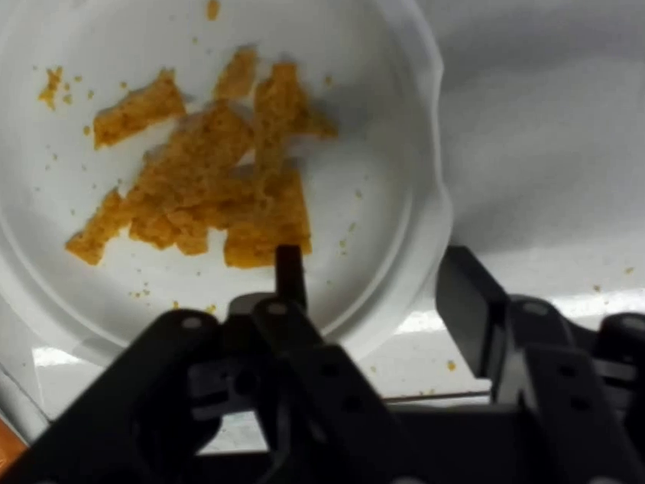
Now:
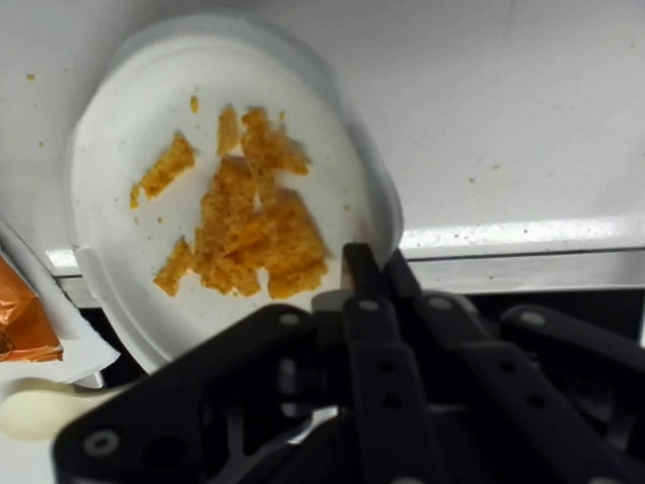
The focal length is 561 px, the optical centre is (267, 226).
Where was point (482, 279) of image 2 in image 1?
hidden
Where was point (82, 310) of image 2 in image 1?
hidden
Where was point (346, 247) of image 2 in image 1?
moved
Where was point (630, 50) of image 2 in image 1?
out of view
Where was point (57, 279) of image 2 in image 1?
hidden
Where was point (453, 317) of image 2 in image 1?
on the gripper
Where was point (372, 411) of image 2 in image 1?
on the gripper
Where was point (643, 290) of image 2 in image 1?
out of view
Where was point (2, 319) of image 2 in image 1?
out of view
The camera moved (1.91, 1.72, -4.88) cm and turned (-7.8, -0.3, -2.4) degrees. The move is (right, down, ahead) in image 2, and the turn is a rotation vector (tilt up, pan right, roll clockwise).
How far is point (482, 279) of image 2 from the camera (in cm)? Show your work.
Match in image 1: hidden, so can't triangulate
Estimated depth ≈ 23.4 cm
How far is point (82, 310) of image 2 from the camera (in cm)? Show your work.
Match in image 1: hidden, so can't triangulate
Estimated depth ≈ 27.8 cm
